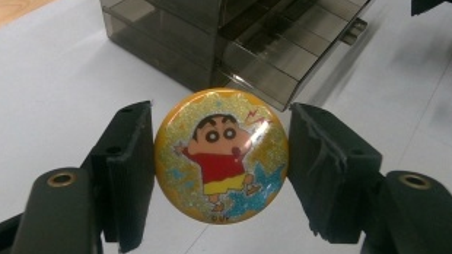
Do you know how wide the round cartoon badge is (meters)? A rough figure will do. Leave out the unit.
0.04
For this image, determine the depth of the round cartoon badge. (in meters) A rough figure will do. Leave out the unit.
0.09
